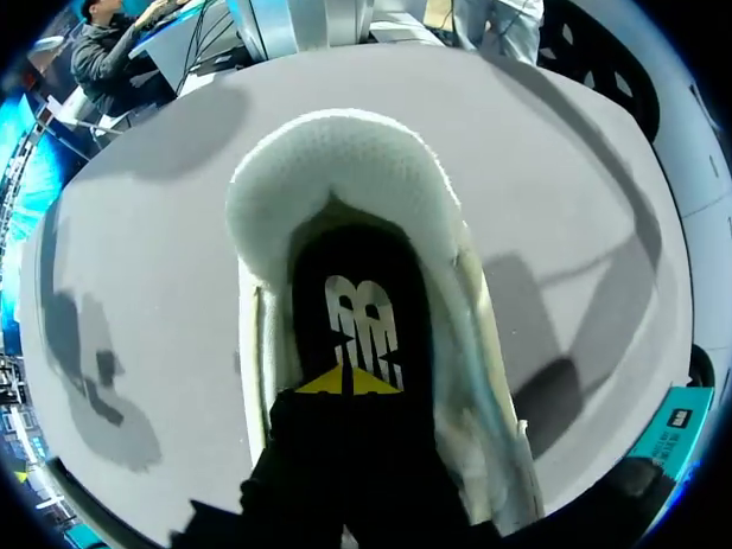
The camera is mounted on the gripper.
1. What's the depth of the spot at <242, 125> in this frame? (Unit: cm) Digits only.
17.3
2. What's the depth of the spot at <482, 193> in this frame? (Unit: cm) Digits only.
16.8
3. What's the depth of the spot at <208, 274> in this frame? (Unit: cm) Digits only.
15.1
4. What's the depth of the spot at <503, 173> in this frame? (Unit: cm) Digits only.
17.2
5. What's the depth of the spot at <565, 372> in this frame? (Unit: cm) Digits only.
14.7
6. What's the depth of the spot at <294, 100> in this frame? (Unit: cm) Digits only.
17.9
